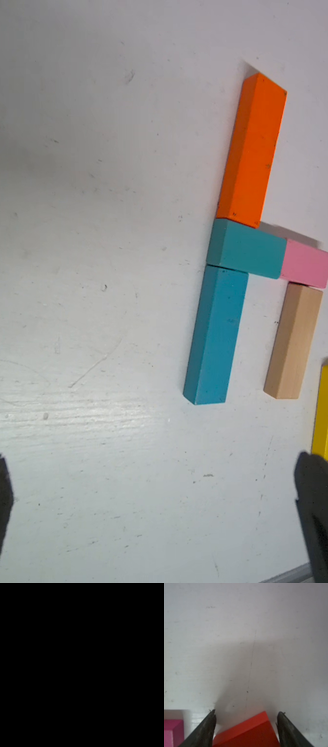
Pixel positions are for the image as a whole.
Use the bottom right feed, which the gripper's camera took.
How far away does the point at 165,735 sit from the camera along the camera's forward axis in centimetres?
8.2

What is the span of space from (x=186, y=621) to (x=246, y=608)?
0.060 m

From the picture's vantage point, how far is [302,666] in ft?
0.322

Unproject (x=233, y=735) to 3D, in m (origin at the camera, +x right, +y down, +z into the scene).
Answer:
(-0.011, 0.060, 0.083)

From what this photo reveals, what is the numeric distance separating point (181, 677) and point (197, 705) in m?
0.031

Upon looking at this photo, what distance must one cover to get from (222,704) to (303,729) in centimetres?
9.2

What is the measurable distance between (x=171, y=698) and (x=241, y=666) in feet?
0.258

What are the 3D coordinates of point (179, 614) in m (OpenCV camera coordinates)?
(-0.064, -0.046, 0.087)

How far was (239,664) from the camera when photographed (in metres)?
0.094

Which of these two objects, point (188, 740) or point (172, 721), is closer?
point (188, 740)

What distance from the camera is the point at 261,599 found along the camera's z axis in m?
0.092

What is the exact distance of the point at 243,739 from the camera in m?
0.082

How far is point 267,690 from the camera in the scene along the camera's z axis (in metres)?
0.098

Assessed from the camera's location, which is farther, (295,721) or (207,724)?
(295,721)

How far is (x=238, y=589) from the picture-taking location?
0.090 m

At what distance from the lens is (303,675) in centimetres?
9.9

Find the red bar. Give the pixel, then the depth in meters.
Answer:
[249,730], 0.081 meters
